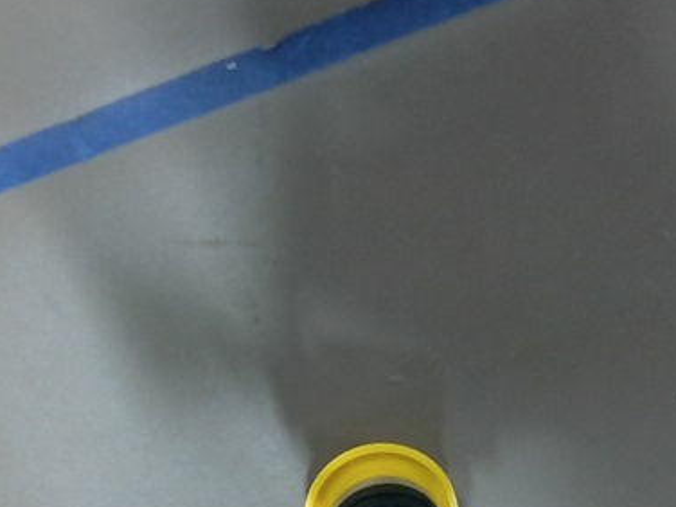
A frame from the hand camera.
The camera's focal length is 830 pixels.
Would you say the spot at x=227, y=11 lies more than 4 in from where the camera is?
[1] No
[2] Yes
=> 2
does the spot at x=653, y=36 sit further than 4 in away from the lens
[1] No
[2] Yes
=> 2
If I'm looking through this camera, how far away is the spot at x=171, y=257?
[1] 3.6 in
[2] 2.4 in
[3] 8.3 in
[4] 5.5 in
=> 3
